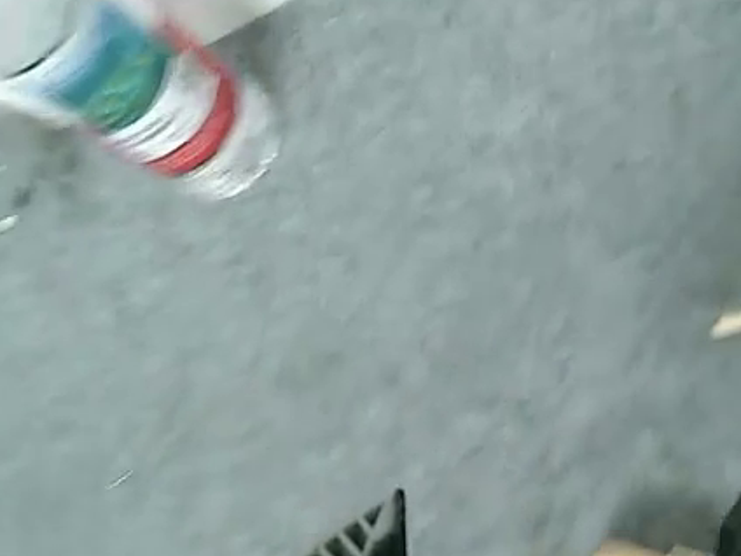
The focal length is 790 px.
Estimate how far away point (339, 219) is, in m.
0.365
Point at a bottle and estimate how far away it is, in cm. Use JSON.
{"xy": [77, 44], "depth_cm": 29.6}
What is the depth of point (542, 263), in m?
0.326
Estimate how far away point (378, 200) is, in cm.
35.9
